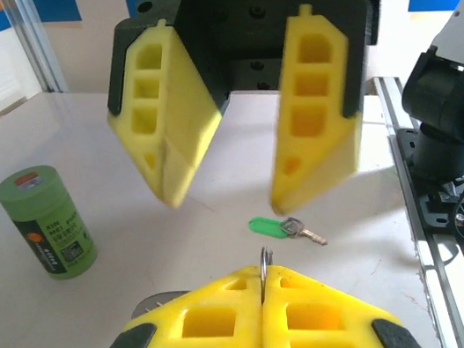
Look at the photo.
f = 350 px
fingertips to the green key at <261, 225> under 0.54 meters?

Yes

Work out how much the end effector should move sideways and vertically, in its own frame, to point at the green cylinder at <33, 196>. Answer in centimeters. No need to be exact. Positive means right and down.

-19, 8

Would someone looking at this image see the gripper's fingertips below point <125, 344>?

No

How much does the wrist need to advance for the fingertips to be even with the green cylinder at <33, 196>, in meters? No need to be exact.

0.18

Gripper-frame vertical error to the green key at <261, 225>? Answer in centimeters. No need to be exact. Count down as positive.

16

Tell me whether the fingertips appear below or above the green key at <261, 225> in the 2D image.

Below

